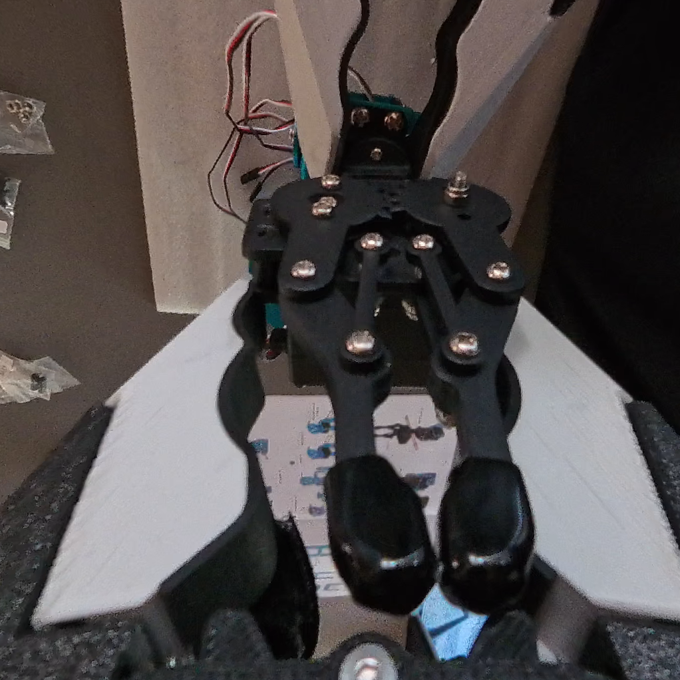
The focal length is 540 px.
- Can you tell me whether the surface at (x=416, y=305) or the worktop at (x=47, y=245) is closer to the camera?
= surface at (x=416, y=305)
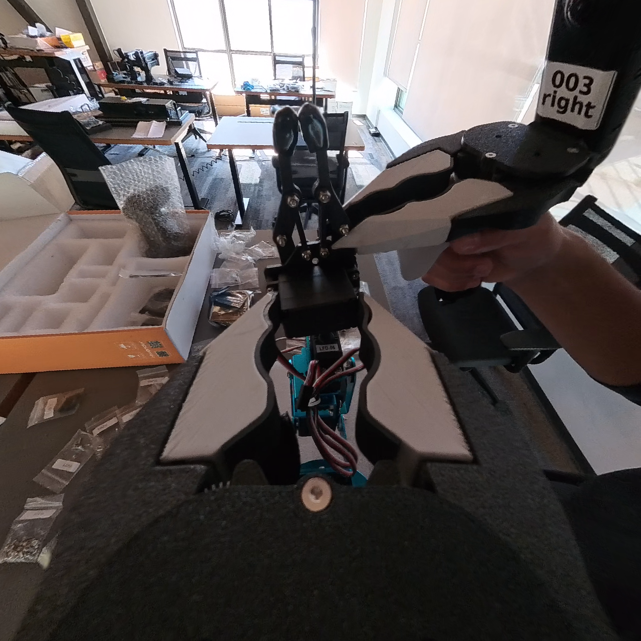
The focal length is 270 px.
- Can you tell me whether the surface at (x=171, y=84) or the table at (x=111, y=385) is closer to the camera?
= table at (x=111, y=385)
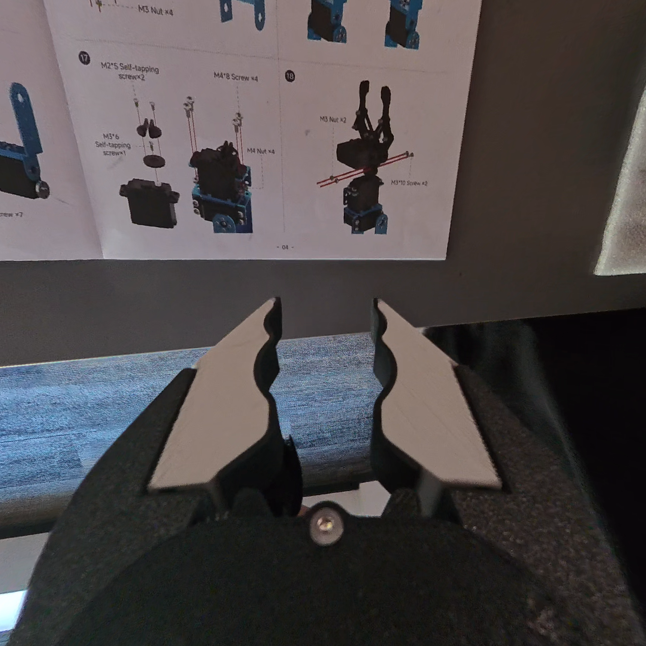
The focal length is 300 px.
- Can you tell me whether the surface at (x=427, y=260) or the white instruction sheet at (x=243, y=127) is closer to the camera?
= white instruction sheet at (x=243, y=127)
